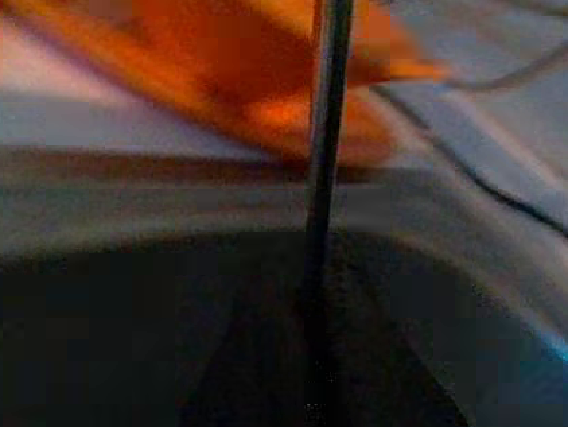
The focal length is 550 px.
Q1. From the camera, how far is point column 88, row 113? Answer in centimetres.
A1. around 19.6 cm

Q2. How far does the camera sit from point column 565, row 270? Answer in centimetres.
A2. around 34.7 cm

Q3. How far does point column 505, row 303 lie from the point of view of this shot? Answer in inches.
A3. around 11.3 in

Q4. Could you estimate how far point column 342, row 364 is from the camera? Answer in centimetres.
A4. around 6.7 cm

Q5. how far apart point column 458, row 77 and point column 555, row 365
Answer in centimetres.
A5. around 22.4 cm

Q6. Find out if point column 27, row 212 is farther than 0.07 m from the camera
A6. yes

